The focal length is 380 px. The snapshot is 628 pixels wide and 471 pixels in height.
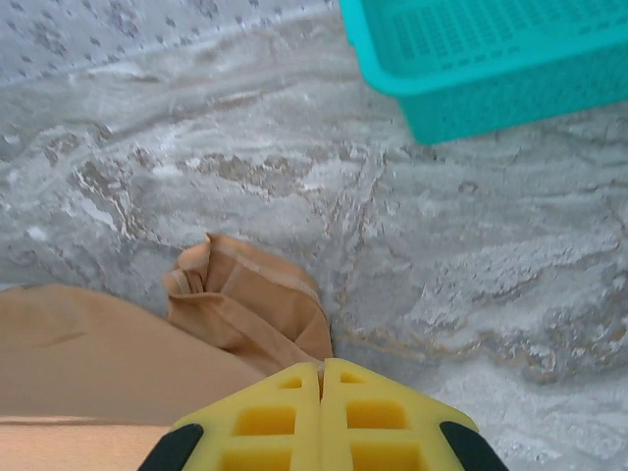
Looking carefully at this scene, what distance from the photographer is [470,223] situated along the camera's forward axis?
296mm

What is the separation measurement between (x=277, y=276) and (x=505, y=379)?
0.578 ft

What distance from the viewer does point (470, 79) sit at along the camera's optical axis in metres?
0.226

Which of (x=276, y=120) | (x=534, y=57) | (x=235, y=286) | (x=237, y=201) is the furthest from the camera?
(x=276, y=120)

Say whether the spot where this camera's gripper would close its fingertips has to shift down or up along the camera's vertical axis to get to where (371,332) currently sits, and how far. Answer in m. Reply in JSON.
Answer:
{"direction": "down", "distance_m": 0.035}

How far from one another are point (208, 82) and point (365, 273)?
11.89 inches

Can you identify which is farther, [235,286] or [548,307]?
[235,286]

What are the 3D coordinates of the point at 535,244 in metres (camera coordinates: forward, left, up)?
(0.277, -0.160, -0.006)

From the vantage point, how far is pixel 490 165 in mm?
313

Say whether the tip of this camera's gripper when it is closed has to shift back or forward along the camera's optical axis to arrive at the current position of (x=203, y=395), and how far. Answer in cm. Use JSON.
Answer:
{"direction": "forward", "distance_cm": 16.4}

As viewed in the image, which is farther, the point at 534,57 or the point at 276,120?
the point at 276,120

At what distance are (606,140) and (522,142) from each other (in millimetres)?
60

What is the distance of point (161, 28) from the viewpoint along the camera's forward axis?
0.501 meters

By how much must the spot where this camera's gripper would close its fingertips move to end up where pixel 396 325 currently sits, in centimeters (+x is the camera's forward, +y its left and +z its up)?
(18.4, -5.8, -2.9)

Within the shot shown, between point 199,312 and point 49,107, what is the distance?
0.403m

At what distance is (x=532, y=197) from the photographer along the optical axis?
293 millimetres

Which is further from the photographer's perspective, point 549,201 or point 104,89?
point 104,89

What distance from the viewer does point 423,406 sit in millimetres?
68

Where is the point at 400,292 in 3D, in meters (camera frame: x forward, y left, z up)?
(0.286, -0.064, -0.043)

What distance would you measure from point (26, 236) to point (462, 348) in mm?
444

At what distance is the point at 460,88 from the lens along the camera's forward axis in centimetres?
25.3

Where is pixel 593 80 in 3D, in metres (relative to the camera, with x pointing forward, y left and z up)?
(0.266, -0.195, 0.109)

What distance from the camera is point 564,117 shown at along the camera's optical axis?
316 mm

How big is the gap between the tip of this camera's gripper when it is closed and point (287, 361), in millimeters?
188

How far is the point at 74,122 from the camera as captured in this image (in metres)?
0.476

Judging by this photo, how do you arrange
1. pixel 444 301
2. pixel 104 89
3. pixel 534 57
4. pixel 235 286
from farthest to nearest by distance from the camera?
1. pixel 104 89
2. pixel 235 286
3. pixel 444 301
4. pixel 534 57

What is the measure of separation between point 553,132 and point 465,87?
114 mm
